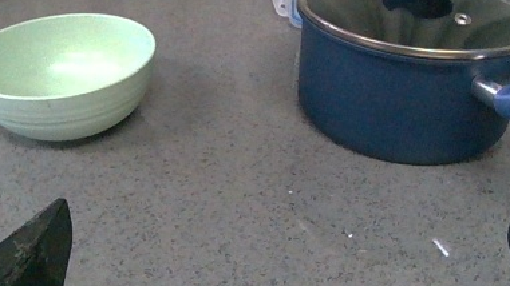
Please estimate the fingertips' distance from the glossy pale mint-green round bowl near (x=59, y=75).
roughly 372mm
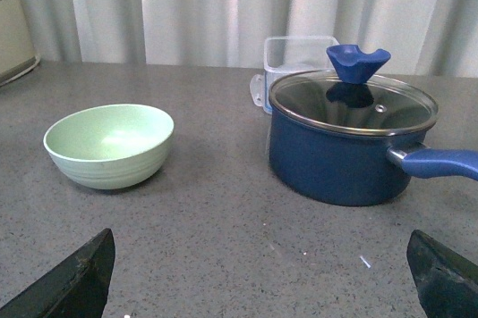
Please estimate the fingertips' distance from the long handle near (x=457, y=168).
roughly 228mm
